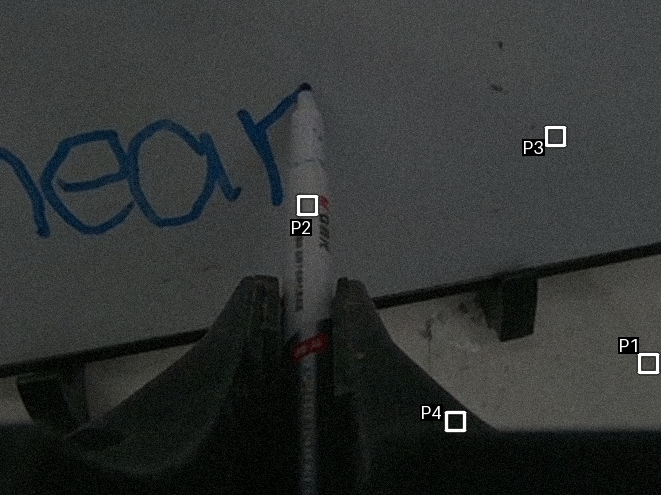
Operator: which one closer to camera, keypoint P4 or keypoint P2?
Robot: Keypoint P4 is closer to the camera.
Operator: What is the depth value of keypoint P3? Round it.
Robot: That's 8 inches.
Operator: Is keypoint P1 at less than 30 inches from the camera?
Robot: Yes
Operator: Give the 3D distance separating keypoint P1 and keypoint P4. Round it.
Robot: About 9 inches apart.
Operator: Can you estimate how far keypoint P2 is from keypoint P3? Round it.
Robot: Looks like 4 inches.
